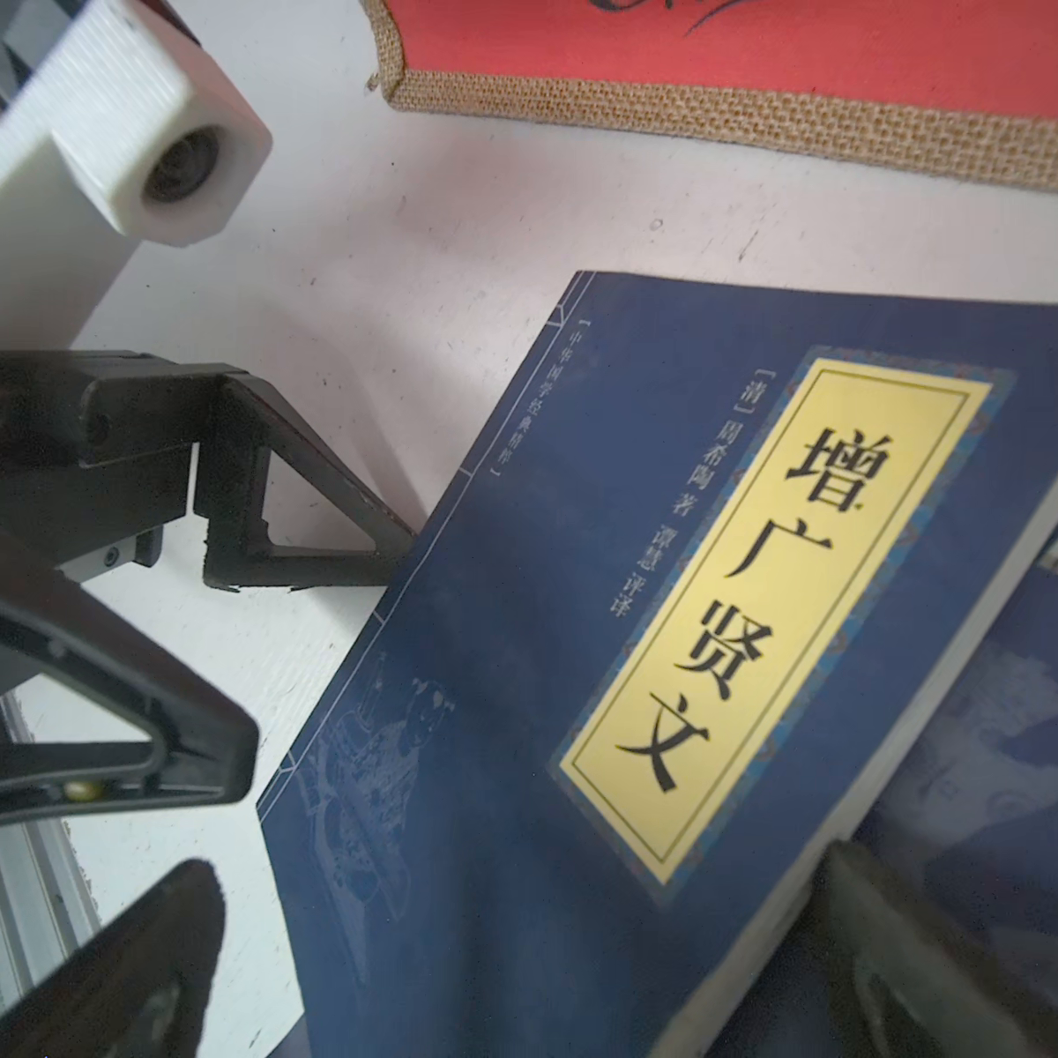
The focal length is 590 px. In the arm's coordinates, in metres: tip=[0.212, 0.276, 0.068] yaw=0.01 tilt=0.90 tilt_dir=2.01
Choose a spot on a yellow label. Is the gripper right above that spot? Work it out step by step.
Yellow label: pixel (866, 435)
Where the gripper would land: (526, 867)
Gap right in the image ≈ 0.068 m
Gap up in the image ≈ 0.068 m
Image right, in the arm's axes = (cos(yaw), sin(yaw)) = (cos(0.01), sin(0.01)) = (1.000, 0.010)
Image up, in the arm's axes = (-sin(yaw), cos(yaw)) = (-0.010, 1.000)
Move = gap right · image right + gap up · image up = 0.068 · (1.000, 0.010) + 0.068 · (-0.010, 1.000) = (0.067, 0.069) m
Goal = tip + move = (0.212, 0.276) + (0.067, 0.069) = (0.279, 0.345) m
Length of the move = √(0.067² + 0.069²) = 0.096 m
Lined up (within 0.02 m)? 0.096 ≥ 0.02, so no
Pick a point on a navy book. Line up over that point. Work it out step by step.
Navy book: pixel (760, 494)
Where the gripper would land: (526, 867)
Gap right in the image ≈ 0.050 m
Gap up in the image ≈ 0.063 m
Image right, in the arm's axes = (cos(yaw), sin(yaw)) = (cos(0.01), sin(0.01)) = (1.000, 0.010)
Image up, in the arm's axes = (-sin(yaw), cos(yaw)) = (-0.010, 1.000)
Move = gap right · image right + gap up · image up = 0.050 · (1.000, 0.010) + 0.063 · (-0.010, 1.000) = (0.049, 0.064) m
Goal = tip + move = (0.212, 0.276) + (0.049, 0.064) = (0.261, 0.340) m
Length of the move = √(0.049² + 0.064²) = 0.081 m
Lined up before the move (within 0.02 m)? 0.081 ≥ 0.02, so no
